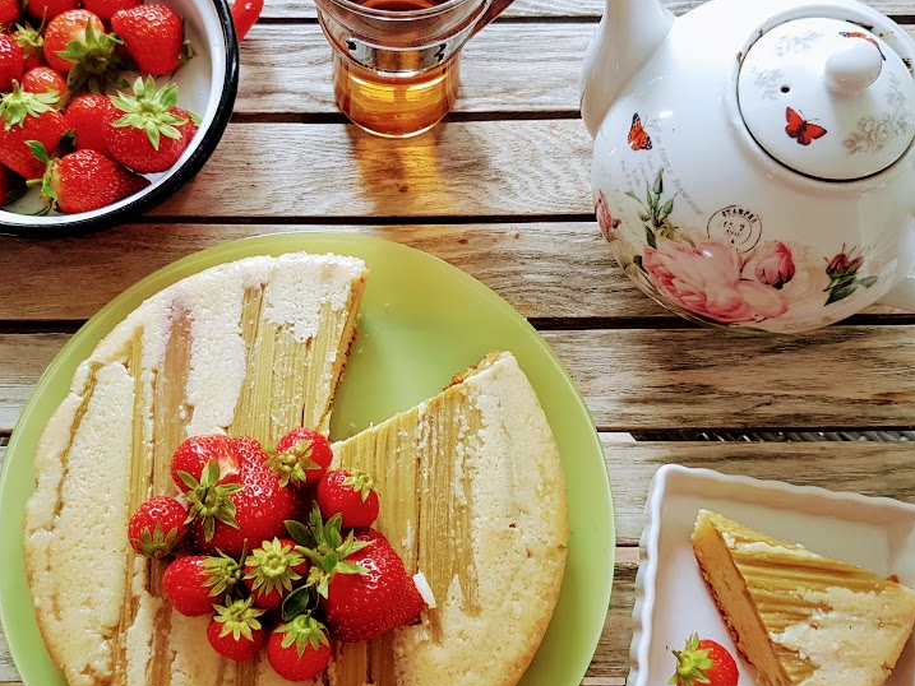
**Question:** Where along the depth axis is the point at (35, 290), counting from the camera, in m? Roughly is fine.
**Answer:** 0.71 m

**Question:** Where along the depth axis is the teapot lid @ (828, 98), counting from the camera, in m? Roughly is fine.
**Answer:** 0.56 m

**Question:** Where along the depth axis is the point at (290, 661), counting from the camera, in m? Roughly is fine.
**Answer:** 0.61 m

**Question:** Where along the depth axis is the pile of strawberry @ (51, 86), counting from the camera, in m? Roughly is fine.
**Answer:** 0.68 m

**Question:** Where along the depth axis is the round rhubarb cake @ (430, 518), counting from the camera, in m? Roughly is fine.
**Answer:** 0.65 m

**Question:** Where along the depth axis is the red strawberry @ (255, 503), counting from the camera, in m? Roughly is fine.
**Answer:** 0.61 m

